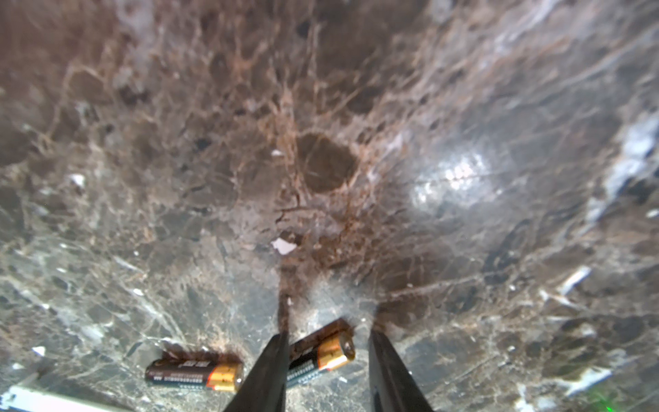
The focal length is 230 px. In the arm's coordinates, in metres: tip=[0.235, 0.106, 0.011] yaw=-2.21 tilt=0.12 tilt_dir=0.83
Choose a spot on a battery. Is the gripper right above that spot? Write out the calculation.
Battery: pixel (168, 372)
Going straight down, the gripper lands at: (324, 345)
Gap right in the picture ≈ -0.070 m
Gap up in the picture ≈ -0.020 m
Picture right, in the arm's axes = (cos(yaw), sin(yaw)) = (cos(-2.21), sin(-2.21)) = (-0.597, -0.803)
Picture up, in the arm's axes = (-sin(yaw), cos(yaw)) = (0.803, -0.597)
Move = gap right × picture right + gap up × picture up = -0.070 × (-0.597, -0.803) + (-0.020) × (0.803, -0.597) = (0.026, 0.068) m
New position = tip + move = (0.235, 0.106) + (0.026, 0.068) = (0.261, 0.174) m
Distance to move = √(0.026² + 0.068²) = 0.073 m
Lined up (within 0.02 m)? 0.073 ≥ 0.02, so no
